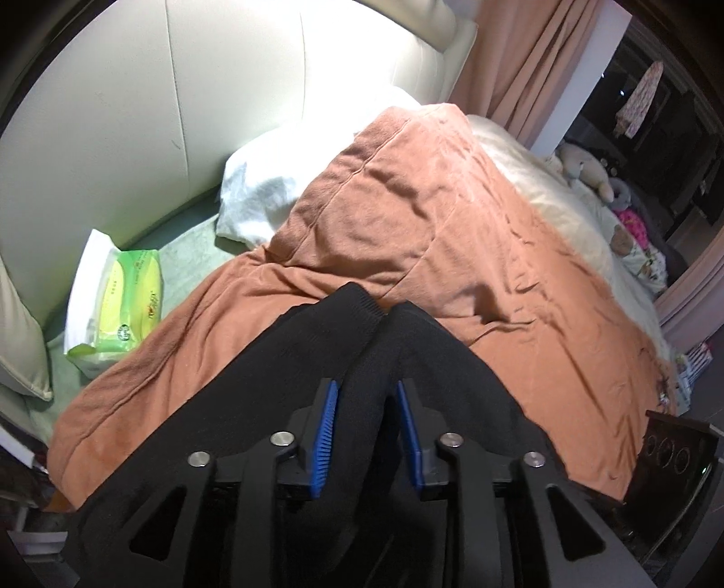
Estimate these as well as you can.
Find the depth of the spot at pixel (588, 277). -> It's about 68.1 cm away.
Between the spot at pixel (597, 328) and the spot at pixel (136, 268), how far is it? -> 90.2 cm or so.
Which is farther out, the spot at pixel (145, 361) or the spot at pixel (381, 99)? -> The more distant is the spot at pixel (381, 99).
distance camera the spot at pixel (597, 328) -> I'd estimate 53.2 cm.
Work out how far the spot at pixel (575, 377) is from the camera's viewpoint. -> That's 40.8 cm.
Estimate how far the spot at pixel (575, 377) lies from the spot at pixel (588, 277) in the physical scene. -> roughly 48.2 cm
What distance is the spot at pixel (136, 268) from the camera at? -> I'd say 21.5 cm.
From where this photo was taken, how far away is the spot at pixel (445, 263)? -> About 31.8 cm.
